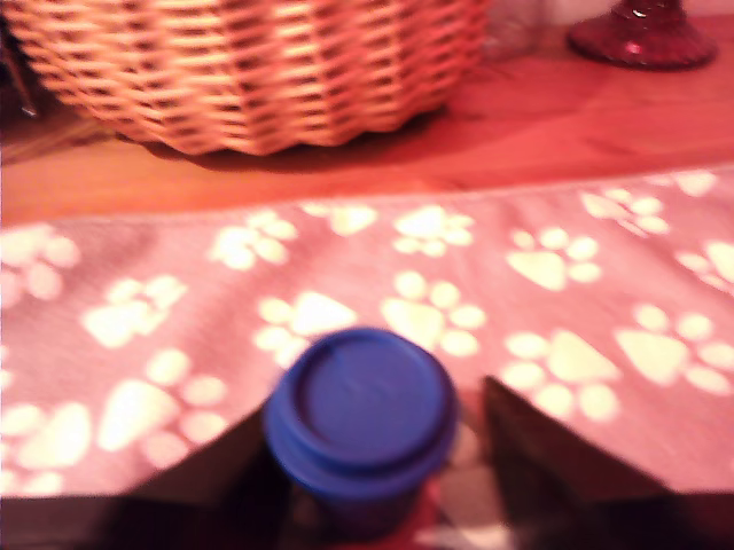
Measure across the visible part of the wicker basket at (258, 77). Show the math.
Actual span: about 19.1 cm
Edge pixels: (41, 77), (458, 77)
Span in the image = 458 - 41 = 417 px
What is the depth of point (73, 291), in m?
0.173
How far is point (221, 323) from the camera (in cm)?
16.2
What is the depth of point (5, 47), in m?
0.260
